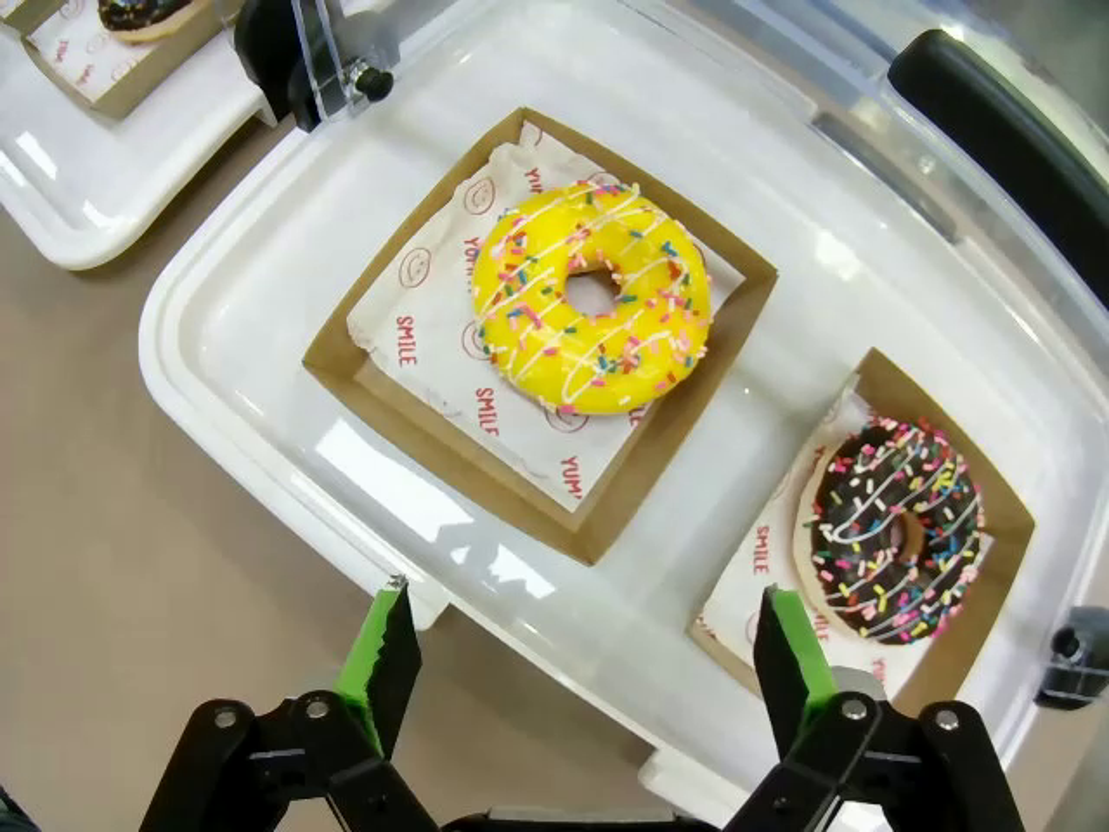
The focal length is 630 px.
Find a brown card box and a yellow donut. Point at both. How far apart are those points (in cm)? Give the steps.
Brown card box: pixel (583, 533), depth ≈ 23.3 cm
Yellow donut: pixel (610, 363), depth ≈ 22.4 cm
Difference in the image plane ≈ 6.3 cm
Depth difference = 23.3 - 22.4 = 0.9 cm
Total distance = sqrt(difference in the image plane^2 + depth difference^2) = sqrt(6.3^2 + 0.9^2) = 6.4 cm
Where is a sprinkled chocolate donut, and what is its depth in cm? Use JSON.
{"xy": [891, 533], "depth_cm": 22.8}
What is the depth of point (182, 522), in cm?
22.9
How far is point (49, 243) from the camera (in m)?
0.22
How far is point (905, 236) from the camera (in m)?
0.29
